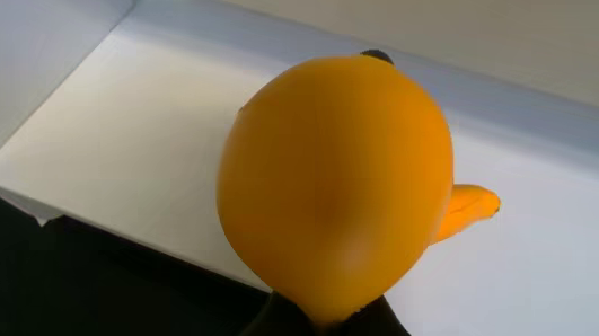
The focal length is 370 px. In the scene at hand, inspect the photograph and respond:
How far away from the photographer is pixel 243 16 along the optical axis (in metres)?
0.294

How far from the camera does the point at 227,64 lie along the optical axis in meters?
0.266

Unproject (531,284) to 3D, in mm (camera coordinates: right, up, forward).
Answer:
(124, -62, 191)

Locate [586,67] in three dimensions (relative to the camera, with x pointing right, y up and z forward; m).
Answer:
(0.188, 0.066, 0.233)

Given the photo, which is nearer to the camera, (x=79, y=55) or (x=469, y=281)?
(x=469, y=281)

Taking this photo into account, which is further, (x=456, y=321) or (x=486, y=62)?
(x=486, y=62)

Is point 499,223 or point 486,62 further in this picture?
point 486,62

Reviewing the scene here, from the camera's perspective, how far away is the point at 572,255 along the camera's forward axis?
0.200 meters

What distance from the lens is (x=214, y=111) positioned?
0.802 feet

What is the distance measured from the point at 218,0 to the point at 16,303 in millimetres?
275

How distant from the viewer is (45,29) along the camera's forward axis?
228mm

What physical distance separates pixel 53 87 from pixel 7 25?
49mm

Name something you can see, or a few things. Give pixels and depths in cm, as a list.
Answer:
- shelf floor (124, 143): 22.9 cm
- orange plush duck (336, 182): 7.2 cm

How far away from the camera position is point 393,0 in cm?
24.4

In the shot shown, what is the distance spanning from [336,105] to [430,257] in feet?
0.491

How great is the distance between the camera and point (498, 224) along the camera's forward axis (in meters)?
0.208

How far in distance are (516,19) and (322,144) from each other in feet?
0.718

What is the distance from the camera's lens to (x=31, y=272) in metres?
0.276
